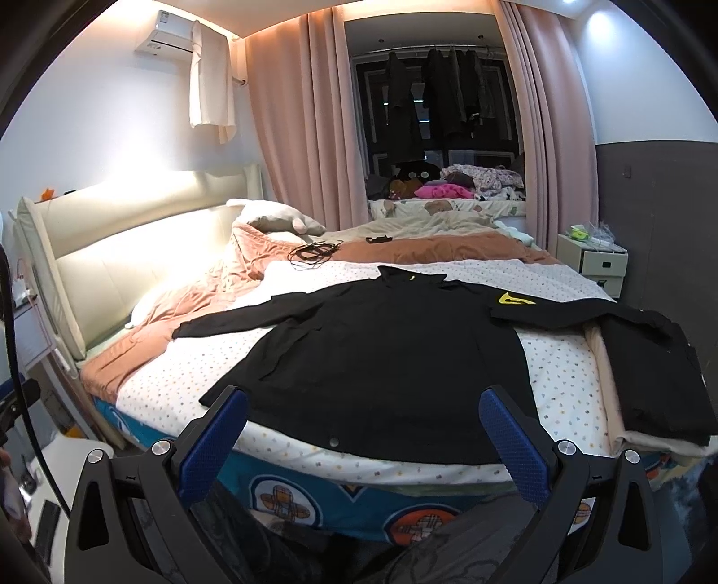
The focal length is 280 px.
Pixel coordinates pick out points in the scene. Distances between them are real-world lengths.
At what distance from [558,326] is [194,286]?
1309mm

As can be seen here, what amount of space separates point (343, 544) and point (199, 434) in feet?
2.246

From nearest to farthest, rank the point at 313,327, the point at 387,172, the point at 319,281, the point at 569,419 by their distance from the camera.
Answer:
the point at 569,419, the point at 313,327, the point at 319,281, the point at 387,172

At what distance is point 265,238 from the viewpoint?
1.324 m

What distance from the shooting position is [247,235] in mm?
1273

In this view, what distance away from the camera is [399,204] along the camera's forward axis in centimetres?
192.6

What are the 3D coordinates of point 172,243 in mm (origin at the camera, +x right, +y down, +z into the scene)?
(-1010, -346, 1194)

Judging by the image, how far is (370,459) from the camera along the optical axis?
0.345 meters

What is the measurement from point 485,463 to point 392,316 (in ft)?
1.481

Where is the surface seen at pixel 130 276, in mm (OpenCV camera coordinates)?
(-1054, -147, 928)

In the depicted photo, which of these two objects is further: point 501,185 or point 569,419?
point 501,185

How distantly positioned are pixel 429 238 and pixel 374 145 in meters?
2.011

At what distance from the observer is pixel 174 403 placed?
0.451m

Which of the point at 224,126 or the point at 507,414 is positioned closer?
the point at 507,414

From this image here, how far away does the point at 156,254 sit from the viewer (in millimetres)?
1086

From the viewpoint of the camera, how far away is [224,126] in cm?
153.3

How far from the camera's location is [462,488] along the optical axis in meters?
0.331
